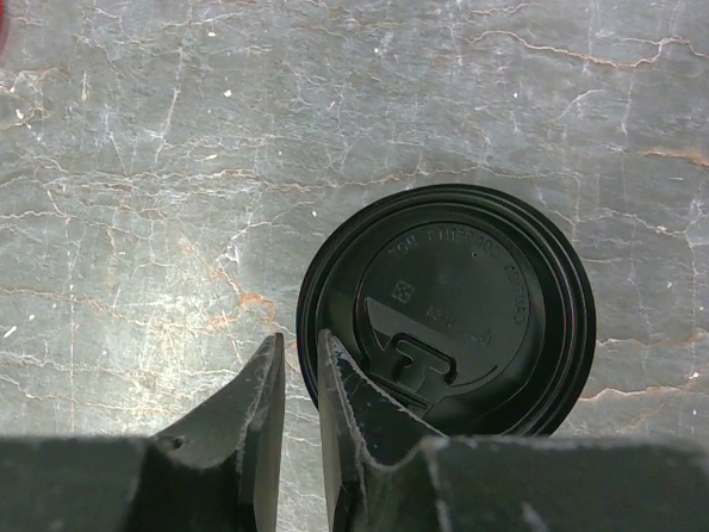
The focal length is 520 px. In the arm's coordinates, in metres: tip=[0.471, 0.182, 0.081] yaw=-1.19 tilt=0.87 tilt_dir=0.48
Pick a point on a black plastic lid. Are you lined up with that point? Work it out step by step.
Black plastic lid: at (447, 283)
Going straight down, the gripper lands at: (321, 324)
Error right in the picture ~ 0.047 m
Error up in the picture ~ 0.018 m
Picture right, in the arm's axes = (cos(yaw), sin(yaw)) = (cos(-1.19), sin(-1.19)) = (0.372, -0.928)
Picture up, in the arm's axes = (-sin(yaw), cos(yaw)) = (0.928, 0.372)
Move = error right * picture right + error up * picture up = 0.047 * (0.372, -0.928) + 0.018 * (0.928, 0.372) = (0.034, -0.037) m
Target = tip + move = (0.471, 0.182) + (0.034, -0.037) = (0.505, 0.145) m
Distance to move = sqrt(0.034**2 + (-0.037)**2) = 0.050 m
Lined up (within 0.02 m)? 0.050 >= 0.02, so no
